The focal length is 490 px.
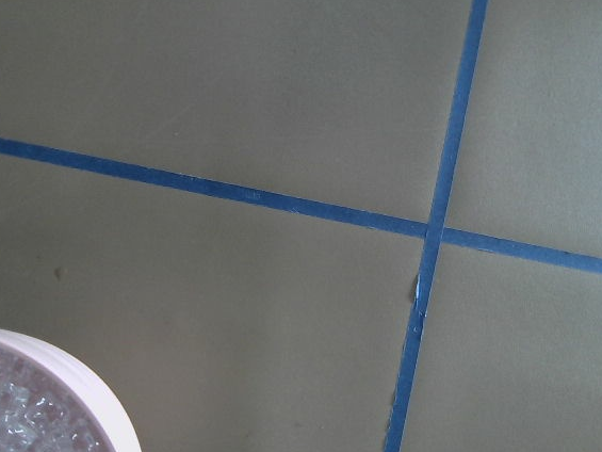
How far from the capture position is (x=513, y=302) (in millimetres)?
324

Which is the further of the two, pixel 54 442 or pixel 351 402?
pixel 351 402

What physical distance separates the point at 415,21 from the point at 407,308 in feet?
0.624

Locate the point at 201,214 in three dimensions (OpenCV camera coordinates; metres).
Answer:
(-0.065, -0.007, 0.322)

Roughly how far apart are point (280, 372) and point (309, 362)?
0.065ft

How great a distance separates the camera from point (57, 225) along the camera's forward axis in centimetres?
32.0

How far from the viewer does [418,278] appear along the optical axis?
32.3cm

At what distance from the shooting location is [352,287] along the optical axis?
32.2cm

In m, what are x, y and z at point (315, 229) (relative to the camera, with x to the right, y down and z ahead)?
(0.010, 0.002, 0.323)

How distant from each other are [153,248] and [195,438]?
126mm

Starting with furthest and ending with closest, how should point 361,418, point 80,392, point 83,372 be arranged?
1. point 361,418
2. point 83,372
3. point 80,392

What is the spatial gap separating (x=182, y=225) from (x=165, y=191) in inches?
0.98

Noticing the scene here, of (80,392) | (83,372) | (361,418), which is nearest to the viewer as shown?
(80,392)

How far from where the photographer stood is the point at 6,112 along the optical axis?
321 millimetres

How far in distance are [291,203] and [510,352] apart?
176 millimetres

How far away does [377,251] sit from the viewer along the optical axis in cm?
32.3

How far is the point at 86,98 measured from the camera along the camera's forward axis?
322 millimetres

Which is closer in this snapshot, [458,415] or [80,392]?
[80,392]

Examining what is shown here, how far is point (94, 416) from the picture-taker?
221 mm

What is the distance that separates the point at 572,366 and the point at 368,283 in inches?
5.84

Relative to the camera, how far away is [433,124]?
325 millimetres

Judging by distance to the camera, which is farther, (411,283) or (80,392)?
(411,283)

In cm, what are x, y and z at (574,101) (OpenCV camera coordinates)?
(18.4, -8.3, 32.8)
